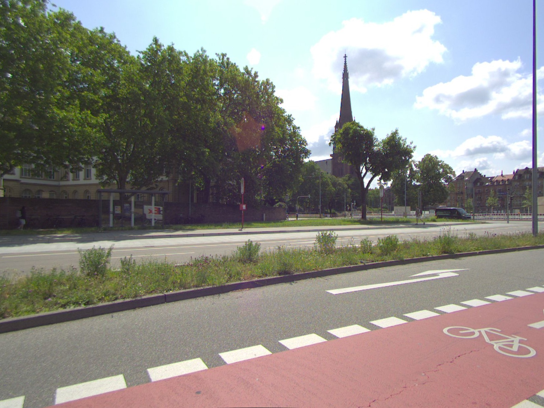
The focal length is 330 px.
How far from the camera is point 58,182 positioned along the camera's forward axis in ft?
200

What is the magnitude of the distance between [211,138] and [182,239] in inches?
706

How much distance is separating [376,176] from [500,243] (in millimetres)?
26802

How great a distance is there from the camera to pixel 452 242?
1185cm

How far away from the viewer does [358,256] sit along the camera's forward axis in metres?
8.98

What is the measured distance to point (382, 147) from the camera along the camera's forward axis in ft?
121

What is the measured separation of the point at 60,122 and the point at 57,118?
0.37 meters

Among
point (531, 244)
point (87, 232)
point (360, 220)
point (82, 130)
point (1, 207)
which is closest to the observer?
point (531, 244)

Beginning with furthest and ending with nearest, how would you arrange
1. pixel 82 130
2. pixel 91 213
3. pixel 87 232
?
pixel 91 213 → pixel 82 130 → pixel 87 232

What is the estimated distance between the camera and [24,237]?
1568 cm

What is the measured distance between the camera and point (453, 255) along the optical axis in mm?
10182

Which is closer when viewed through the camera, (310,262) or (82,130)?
(310,262)

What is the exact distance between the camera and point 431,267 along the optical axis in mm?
8331

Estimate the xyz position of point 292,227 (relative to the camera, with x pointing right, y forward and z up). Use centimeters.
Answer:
(145, 2383, -161)

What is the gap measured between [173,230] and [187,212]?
16.7m

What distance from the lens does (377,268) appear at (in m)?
7.96

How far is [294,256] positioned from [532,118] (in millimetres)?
14938

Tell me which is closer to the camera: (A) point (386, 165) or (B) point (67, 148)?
(B) point (67, 148)

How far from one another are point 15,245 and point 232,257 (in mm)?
11826

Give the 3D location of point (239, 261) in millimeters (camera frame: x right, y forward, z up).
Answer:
(-749, 7655, -1274)

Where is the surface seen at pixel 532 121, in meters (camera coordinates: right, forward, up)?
(12.15, 16.07, 3.70)

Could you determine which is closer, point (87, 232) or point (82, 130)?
point (87, 232)

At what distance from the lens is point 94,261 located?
6127 millimetres
